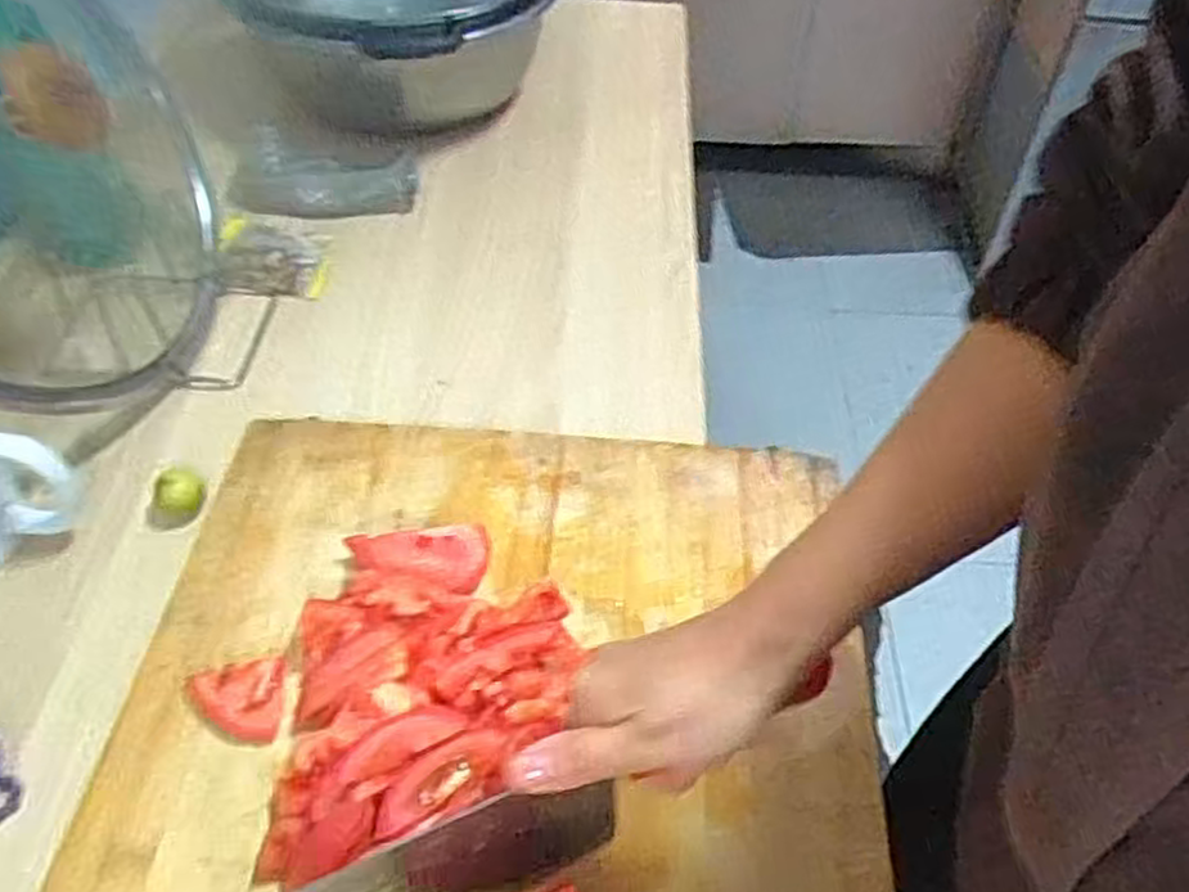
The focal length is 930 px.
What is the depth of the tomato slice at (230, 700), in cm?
44.9
